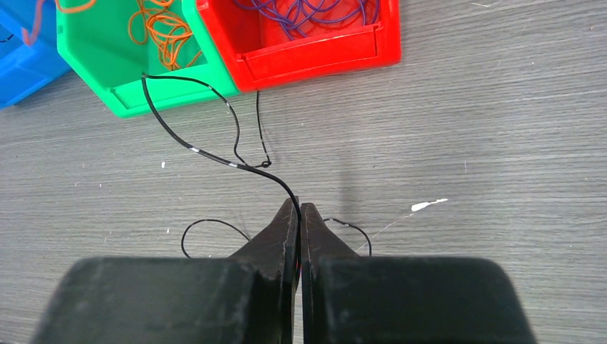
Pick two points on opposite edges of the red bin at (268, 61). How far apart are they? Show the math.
True size ≈ 12.2 cm
Edge pixels: (216, 45), (400, 45)
Size in the image = 400 - 216 = 184 px
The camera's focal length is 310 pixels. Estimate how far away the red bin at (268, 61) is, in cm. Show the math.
Depth = focal length * true size / size in the image = 310 * 12.2 / 184 = 20.6 cm
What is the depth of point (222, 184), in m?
0.272
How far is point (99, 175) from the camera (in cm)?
31.4
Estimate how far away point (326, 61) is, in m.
0.213
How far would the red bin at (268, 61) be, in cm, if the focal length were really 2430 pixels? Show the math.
Depth = focal length * true size / size in the image = 2430 * 12.2 / 184 = 161.1 cm
